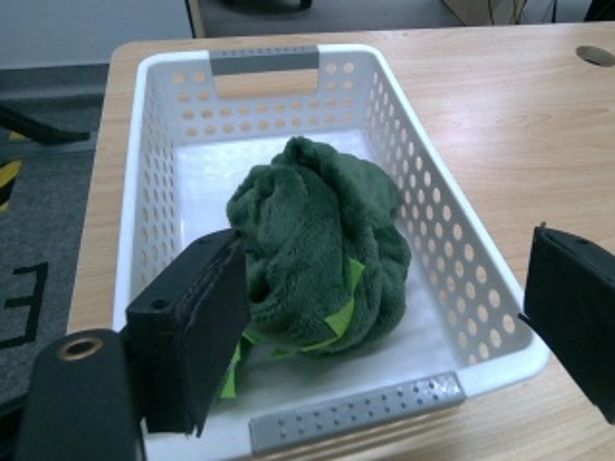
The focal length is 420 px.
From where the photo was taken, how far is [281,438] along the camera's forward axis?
14.6 cm

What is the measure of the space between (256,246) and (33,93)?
1.516 m

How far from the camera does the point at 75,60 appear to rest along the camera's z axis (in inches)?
54.17

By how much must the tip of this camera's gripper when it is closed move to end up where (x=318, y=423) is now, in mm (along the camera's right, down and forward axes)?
(-16, 61, 36)

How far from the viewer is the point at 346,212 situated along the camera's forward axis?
0.205m

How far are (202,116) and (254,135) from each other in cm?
4.3

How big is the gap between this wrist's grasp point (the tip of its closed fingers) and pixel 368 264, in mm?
88

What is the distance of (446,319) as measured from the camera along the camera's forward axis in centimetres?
24.3

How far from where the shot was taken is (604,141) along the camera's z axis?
14.56 inches

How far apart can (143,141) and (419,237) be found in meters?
0.177

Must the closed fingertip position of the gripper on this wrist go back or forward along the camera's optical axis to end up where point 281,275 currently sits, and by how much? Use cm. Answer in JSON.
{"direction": "forward", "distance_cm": 6.1}

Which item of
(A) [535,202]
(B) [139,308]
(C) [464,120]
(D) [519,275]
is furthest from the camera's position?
(C) [464,120]

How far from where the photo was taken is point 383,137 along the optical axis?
1.019ft

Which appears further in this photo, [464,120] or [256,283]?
[464,120]

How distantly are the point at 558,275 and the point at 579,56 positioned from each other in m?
0.523

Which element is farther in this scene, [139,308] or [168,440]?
[168,440]

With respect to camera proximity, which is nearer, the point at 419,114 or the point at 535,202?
the point at 535,202

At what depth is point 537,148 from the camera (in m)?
0.361

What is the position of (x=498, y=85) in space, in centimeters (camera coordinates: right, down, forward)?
(20.3, -15.4, 42.4)

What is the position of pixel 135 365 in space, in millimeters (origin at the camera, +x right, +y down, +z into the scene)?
(-27, 22, 69)

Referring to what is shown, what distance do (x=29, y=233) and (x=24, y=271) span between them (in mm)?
113

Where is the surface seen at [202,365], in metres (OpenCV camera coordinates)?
(-0.018, 0.024, 0.075)

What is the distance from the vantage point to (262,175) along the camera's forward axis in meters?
0.211

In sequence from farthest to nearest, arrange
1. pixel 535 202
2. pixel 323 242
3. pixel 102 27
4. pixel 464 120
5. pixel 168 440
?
1. pixel 102 27
2. pixel 464 120
3. pixel 535 202
4. pixel 323 242
5. pixel 168 440

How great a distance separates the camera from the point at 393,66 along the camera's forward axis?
0.442 m

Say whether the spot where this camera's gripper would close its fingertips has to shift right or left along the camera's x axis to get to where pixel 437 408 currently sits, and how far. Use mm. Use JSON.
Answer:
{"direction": "right", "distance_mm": 30}

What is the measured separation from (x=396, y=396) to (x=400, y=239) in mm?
110
